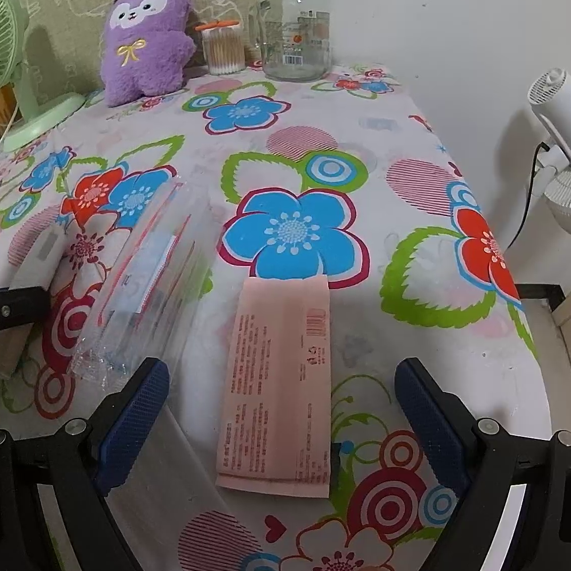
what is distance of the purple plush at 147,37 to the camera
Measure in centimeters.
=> I'd say 28.0 cm.
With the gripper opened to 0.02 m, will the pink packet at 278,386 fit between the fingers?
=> Nope.
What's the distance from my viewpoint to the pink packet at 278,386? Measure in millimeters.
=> About 107 mm from the camera.
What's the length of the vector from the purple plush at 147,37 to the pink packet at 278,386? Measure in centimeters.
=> They're about 42.2 cm apart.
